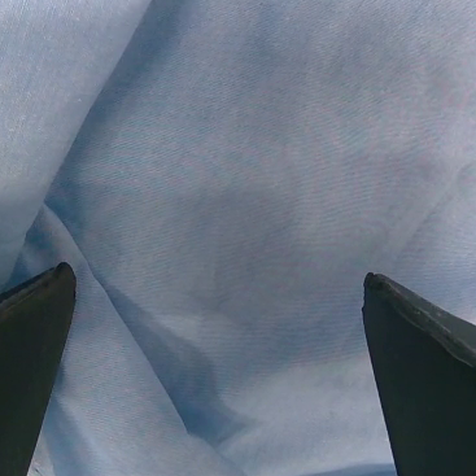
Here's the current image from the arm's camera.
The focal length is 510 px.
Euclidean distance to the blue cloth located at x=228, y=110 from fingertips ... 5.0 centimeters
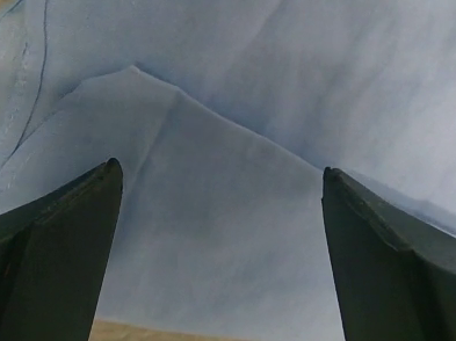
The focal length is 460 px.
Euclidean distance to the wrinkled cloth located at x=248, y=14 from fingertips ... 5.6 centimeters
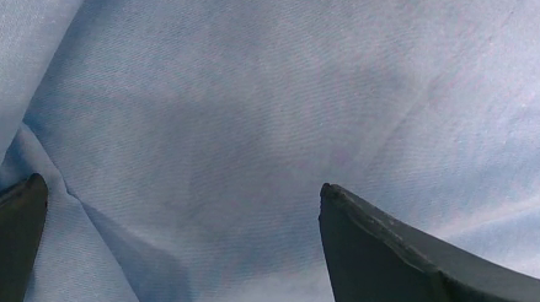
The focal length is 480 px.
Euclidean distance to the blue cloth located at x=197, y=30 from fingertips ... 4.9 centimeters
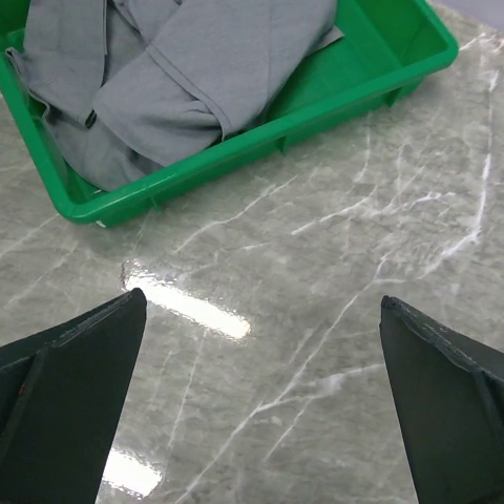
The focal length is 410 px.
Euclidean distance to the green tray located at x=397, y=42 from fingertips ... 38.2 centimeters
